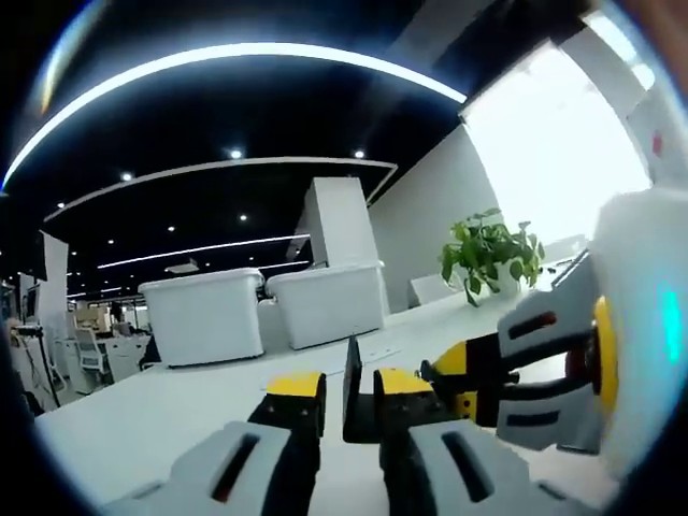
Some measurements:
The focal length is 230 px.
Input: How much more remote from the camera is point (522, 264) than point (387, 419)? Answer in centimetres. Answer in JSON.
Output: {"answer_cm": 52}
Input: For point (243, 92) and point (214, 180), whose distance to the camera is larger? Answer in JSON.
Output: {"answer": "point (214, 180)"}
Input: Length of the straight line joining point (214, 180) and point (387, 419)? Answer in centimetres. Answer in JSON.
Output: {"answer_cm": 357}
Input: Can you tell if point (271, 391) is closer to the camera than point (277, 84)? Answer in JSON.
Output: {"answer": true}
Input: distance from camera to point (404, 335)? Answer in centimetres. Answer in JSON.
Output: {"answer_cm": 58}
